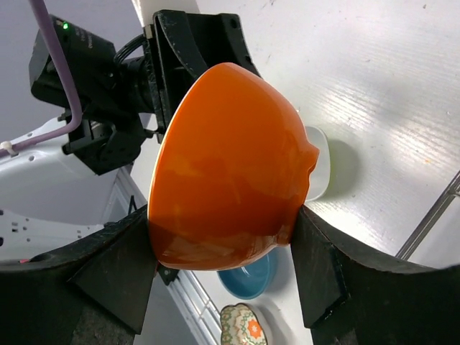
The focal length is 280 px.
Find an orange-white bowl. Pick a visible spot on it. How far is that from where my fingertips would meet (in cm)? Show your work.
Where the fingertips would meet: at (225, 206), depth: about 14.9 cm
Orange-white bowl: at (237, 157), depth: about 11.4 cm
Ahead = object depth - fingertip depth = 11.4 - 14.9 = -3.5 cm
Right of the fingertips: about 0.6 cm
Down from the fingertips: about -2.4 cm
Straight-line distance = sqrt(ahead^2 + right^2 + down^2) = sqrt((-3.5)^2 + 0.6^2 + (-2.4)^2) = 4.3 cm
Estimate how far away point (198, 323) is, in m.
0.553
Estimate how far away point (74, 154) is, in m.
0.289
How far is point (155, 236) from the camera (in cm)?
11.4
